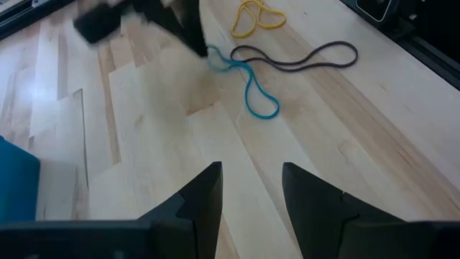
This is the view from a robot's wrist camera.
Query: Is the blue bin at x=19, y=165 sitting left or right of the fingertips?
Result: left
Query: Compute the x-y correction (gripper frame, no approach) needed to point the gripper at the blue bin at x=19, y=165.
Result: left 25.6 cm / down 7.2 cm
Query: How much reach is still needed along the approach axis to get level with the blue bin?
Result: 13.9 cm
